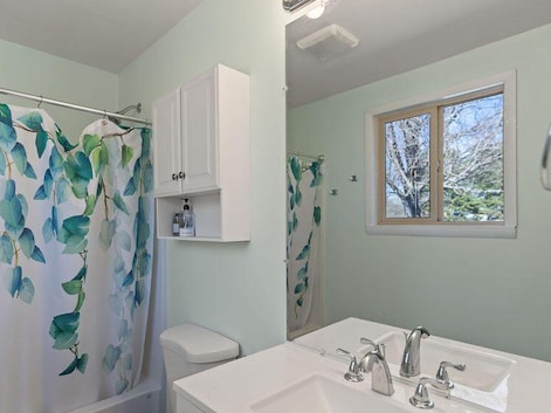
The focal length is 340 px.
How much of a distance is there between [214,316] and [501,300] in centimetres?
118

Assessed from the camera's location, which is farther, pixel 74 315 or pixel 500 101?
pixel 74 315

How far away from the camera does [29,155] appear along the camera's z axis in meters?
1.54

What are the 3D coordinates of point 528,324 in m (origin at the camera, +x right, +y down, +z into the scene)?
(0.60, 0.28, 0.78)

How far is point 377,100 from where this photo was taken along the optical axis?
1.05m

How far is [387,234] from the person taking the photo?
101 cm

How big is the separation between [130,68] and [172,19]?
67 centimetres

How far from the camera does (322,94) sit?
1.21m

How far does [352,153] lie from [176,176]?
83 cm

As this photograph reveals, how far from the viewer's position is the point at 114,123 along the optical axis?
1868 millimetres

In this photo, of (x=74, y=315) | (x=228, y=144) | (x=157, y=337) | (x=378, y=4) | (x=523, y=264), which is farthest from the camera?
(x=157, y=337)

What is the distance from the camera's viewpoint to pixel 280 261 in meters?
1.30

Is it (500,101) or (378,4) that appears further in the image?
(378,4)

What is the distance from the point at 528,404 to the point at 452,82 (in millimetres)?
804

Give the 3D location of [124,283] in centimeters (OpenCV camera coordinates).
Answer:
(-81, 42, 179)

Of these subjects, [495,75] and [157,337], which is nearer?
[495,75]

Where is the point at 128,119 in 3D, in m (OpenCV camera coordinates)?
(-0.81, -0.47, 1.88)

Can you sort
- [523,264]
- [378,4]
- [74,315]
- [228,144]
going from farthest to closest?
[74,315] → [228,144] → [378,4] → [523,264]

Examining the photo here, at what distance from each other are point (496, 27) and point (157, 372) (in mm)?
2182

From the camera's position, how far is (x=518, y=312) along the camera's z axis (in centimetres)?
79

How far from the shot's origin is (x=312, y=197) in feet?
3.98

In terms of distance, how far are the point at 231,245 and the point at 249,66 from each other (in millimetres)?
765

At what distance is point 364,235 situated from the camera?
1.07 meters
